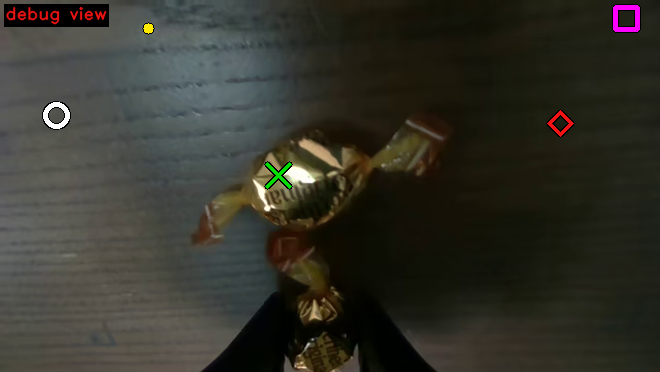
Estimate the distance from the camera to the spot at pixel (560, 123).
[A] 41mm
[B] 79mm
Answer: [B]
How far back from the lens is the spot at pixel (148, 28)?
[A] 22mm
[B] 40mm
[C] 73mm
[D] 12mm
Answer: [C]
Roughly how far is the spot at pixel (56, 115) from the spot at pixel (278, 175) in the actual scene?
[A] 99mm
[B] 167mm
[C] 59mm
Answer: [C]
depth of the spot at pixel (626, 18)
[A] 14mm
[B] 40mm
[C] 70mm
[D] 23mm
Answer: [C]
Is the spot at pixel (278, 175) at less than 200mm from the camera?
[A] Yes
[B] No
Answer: [A]
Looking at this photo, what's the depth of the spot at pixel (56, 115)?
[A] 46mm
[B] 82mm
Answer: [B]
